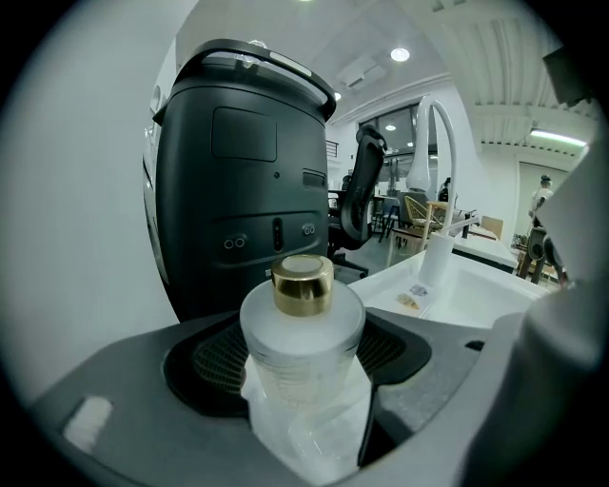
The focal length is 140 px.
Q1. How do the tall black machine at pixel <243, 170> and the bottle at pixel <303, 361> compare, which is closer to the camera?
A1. The nearer one is the bottle.

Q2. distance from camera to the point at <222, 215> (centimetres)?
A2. I'd say 28.7 cm.

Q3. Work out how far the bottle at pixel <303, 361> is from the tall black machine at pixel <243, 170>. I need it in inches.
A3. Roughly 13.6 in in a straight line.

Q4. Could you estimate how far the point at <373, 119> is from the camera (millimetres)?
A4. Estimated at 4353 mm.

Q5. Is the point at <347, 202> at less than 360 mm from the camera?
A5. no

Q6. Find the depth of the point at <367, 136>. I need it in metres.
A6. It's 0.658 m away.

